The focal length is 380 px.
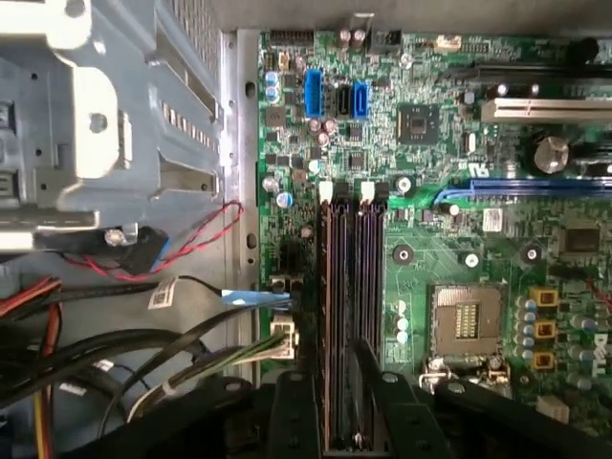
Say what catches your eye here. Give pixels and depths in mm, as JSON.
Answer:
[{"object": "green board", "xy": [449, 259], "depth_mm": 213}]

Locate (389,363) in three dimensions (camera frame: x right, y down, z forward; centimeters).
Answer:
(4.7, 7.4, 21.5)

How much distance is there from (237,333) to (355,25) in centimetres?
17.8

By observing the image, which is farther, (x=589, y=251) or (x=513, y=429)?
(x=589, y=251)

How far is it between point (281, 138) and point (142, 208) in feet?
0.39

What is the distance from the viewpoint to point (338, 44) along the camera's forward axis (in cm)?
19.6

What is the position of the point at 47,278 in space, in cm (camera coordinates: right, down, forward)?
(-12.6, 2.2, 18.2)

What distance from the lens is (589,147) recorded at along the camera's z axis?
0.682 feet

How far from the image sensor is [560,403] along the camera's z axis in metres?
0.22

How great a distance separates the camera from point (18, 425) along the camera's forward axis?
21.8cm

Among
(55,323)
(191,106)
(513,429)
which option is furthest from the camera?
(55,323)

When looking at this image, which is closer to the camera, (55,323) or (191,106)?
(191,106)

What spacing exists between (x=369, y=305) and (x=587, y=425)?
156 millimetres

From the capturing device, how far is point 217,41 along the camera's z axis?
19.1 centimetres

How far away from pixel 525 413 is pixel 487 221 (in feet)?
0.47

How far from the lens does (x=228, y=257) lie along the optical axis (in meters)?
0.22

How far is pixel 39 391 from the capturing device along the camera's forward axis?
0.527 feet

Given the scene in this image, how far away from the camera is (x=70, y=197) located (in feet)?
0.20
